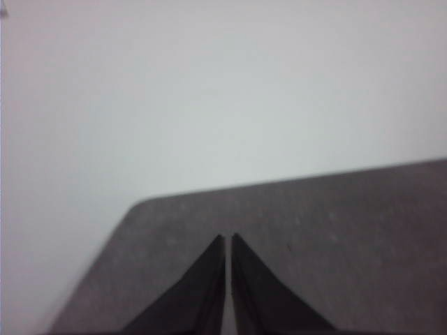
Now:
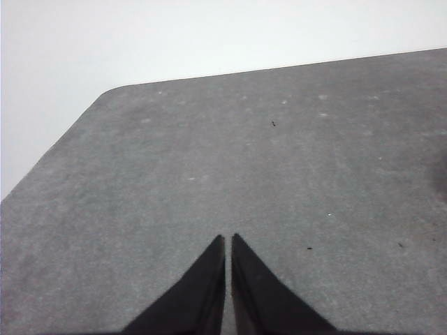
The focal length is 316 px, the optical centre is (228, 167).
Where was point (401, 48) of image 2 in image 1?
[401, 159]
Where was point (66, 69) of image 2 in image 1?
[100, 187]
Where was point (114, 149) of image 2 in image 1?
[143, 274]
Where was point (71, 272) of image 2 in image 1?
out of view
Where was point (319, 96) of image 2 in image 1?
[329, 215]
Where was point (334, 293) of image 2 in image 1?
out of view
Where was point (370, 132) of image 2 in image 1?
[379, 261]
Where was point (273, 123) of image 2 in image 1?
[288, 247]
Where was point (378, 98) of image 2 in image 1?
[383, 218]
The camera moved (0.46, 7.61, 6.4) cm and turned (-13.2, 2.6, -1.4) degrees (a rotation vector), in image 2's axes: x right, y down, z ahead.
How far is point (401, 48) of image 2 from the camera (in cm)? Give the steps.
Same point in image 1: (401, 159)
Lens distortion: small
Corrected for the turn = (401, 159) rotated by (13.2, -2.6, 1.4) degrees = (389, 90)
Shift in y = 90 − 48 = 42 px
Pixels from centre = 90 − 167 = -77 px
Depth = (focal length × move down − pixels from centre × move ahead) / shift = (316 × 7.61 − (-77) × 6.4) / 42 = (2404.76 − (-492.8)) / 42 = 2897.56 / 42 = 69.0 cm
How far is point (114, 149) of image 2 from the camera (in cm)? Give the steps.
Same point in image 1: (143, 274)
Lens distortion: small
Corrected for the turn = (143, 274) rotated by (13.2, -2.6, 1.4) degrees = (130, 196)
Shift in y = 196 − 149 = 47 px
Pixels from centre = 196 − 167 = 29 px
Depth = (focal length × move down − pixels from centre × move ahead) / shift = (316 × 7.61 − 29 × 6.4) / 47 = (2404.76 − 185.6) / 47 = 2219.16 / 47 = 47.2 cm
